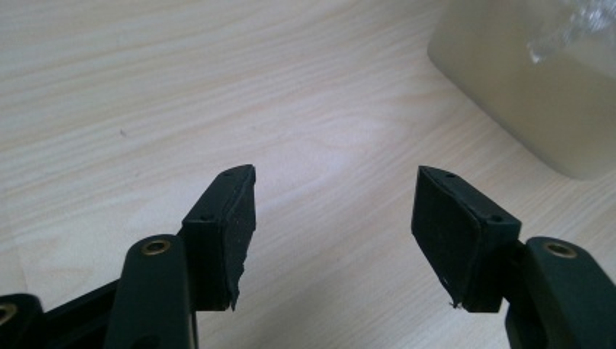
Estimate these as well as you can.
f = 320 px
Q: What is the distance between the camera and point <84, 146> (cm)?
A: 16.4 cm
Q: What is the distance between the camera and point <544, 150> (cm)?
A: 18.4 cm
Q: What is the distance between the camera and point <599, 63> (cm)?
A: 12.6 cm
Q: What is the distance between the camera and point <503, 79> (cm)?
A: 18.3 cm
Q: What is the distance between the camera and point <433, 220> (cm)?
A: 9.0 cm
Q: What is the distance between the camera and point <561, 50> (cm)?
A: 12.6 cm
